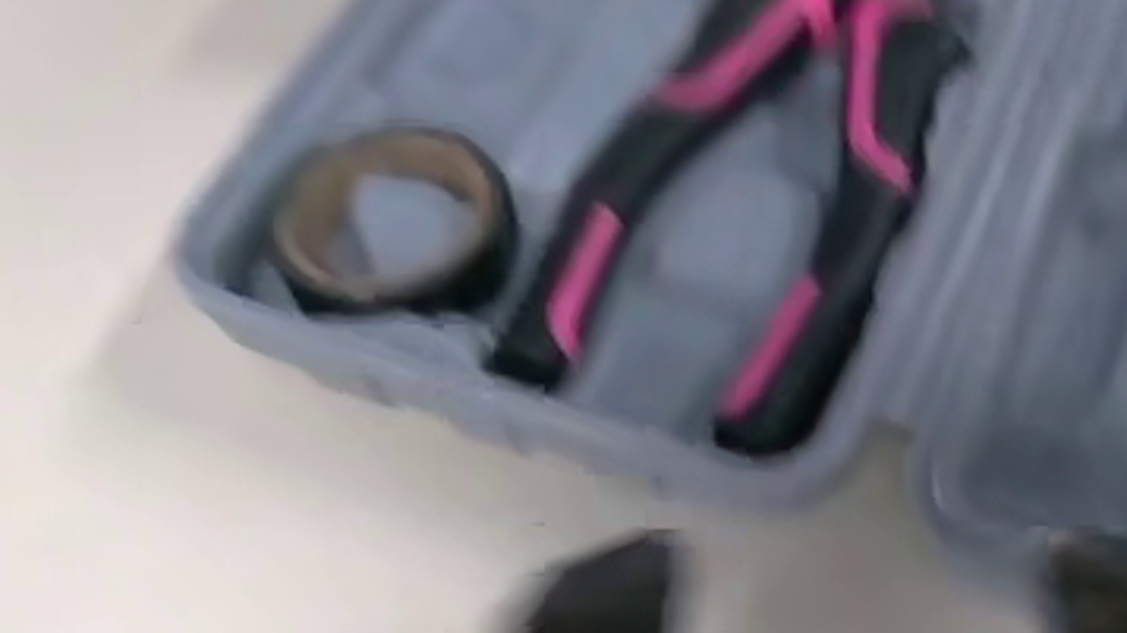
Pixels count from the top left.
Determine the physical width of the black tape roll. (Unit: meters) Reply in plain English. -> I'd say 0.043 m.
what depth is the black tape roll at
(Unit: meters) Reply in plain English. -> Roughly 0.225 m from the viewpoint.
